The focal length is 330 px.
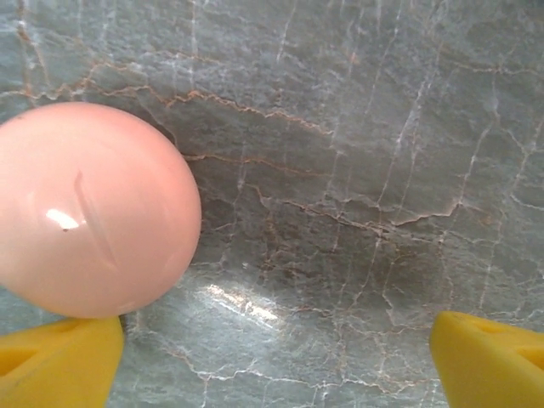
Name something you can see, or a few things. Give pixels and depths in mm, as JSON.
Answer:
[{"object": "pink case", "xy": [94, 208], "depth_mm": 71}]

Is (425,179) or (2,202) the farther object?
(425,179)

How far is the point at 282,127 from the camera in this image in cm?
8.4

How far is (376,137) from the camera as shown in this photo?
0.09 metres

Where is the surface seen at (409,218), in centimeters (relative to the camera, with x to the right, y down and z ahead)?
(3.7, 0.5, 9.3)

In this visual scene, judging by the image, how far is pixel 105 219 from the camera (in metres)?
0.07

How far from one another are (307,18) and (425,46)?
30 mm

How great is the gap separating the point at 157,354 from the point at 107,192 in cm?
5.7

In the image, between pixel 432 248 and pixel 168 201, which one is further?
pixel 432 248

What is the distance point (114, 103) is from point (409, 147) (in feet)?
0.25

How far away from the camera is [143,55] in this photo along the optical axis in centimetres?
7.8

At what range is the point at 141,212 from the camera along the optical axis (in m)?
0.07

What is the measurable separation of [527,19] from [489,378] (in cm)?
8.4

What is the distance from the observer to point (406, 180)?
90 mm

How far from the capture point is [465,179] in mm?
91

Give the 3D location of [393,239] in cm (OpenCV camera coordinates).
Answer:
(3.4, 1.1, 9.4)

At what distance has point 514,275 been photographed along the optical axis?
0.327 feet

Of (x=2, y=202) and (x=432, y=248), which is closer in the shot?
(x=2, y=202)
